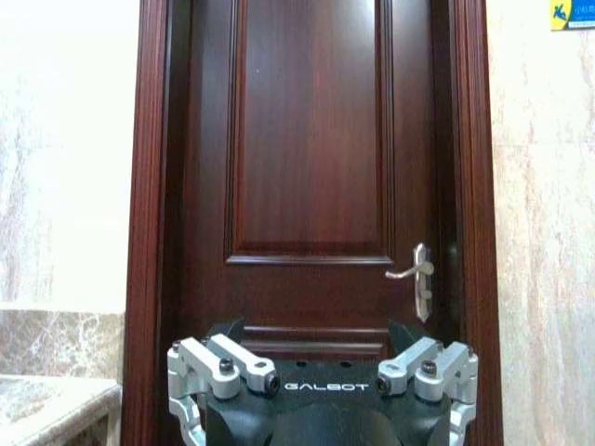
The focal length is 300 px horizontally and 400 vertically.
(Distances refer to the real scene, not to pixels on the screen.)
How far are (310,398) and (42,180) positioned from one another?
90.8cm

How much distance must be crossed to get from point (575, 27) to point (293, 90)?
0.683m

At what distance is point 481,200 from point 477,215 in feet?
0.088

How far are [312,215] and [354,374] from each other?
678 mm

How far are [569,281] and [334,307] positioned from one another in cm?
52.5

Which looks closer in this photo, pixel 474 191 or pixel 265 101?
pixel 474 191

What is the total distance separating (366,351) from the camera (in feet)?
2.524

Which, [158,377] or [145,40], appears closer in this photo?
[158,377]

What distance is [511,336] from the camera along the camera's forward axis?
658mm

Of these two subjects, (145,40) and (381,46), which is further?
(381,46)

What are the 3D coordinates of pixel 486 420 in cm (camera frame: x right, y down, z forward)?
(39.1, 30.9, 63.1)

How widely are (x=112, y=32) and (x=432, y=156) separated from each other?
86.9cm

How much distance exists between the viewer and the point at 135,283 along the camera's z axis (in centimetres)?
70.0

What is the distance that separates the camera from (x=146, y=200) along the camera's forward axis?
721mm

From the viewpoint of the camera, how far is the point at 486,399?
0.634 meters

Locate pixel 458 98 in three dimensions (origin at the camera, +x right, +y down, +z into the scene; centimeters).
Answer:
(37.3, -22.7, 71.2)

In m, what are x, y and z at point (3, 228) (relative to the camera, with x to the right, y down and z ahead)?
(-0.733, 0.005, 0.737)

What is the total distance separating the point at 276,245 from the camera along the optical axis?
0.804m

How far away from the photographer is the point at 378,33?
33.14 inches

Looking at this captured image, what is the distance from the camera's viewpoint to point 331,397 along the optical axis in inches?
4.86

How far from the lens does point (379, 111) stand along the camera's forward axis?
2.692 feet
